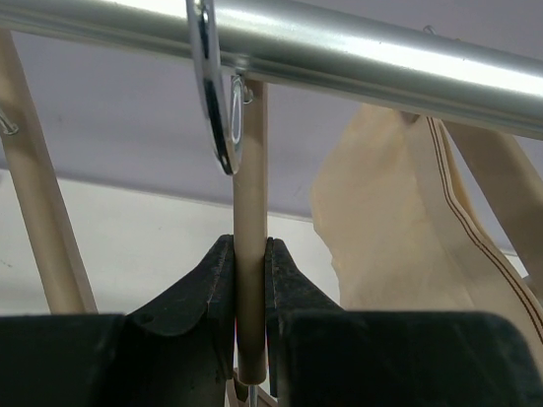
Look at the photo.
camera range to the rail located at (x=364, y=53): 3 inches
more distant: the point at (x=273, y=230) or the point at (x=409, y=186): the point at (x=273, y=230)
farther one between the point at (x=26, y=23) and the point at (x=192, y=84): the point at (x=192, y=84)
